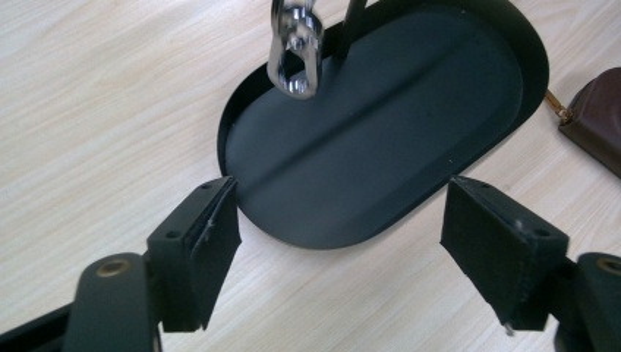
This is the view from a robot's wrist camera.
Question: what depth is the point at x=479, y=330 at
In cm, please. Number only.
Answer: 23

Question: What's the distance between the point at x=151, y=169 and the point at x=44, y=140? In cm, please. Number only.
Answer: 9

Question: I'd like the distance from the camera to the point at x=63, y=97. In cm, please. Number only.
Answer: 25

Question: Report the depth value at the point at x=44, y=140. In cm, please. Number only.
Answer: 24

Question: Camera distance of the point at x=413, y=176? In cm, please. Number only.
Answer: 26

Question: Depth estimate for the point at x=151, y=169, please. In cm, please. Number only.
Answer: 25

Question: Work out how far the point at x=346, y=160 is from the camera's viewpoint. In cm, please. Number only.
Answer: 26

Question: Less than 3 centimetres between the lens and the point at x=125, y=317?
Answer: no

